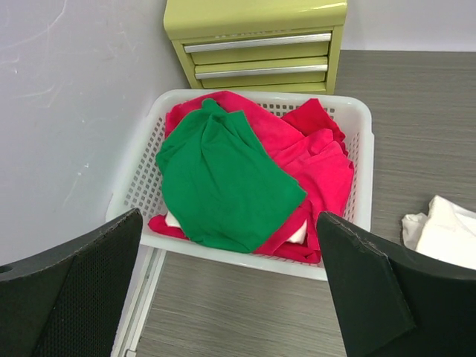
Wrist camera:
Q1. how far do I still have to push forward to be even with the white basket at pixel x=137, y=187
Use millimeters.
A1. Still 202 mm.

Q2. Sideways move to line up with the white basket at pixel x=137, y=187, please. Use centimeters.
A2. About 15.2 cm left.

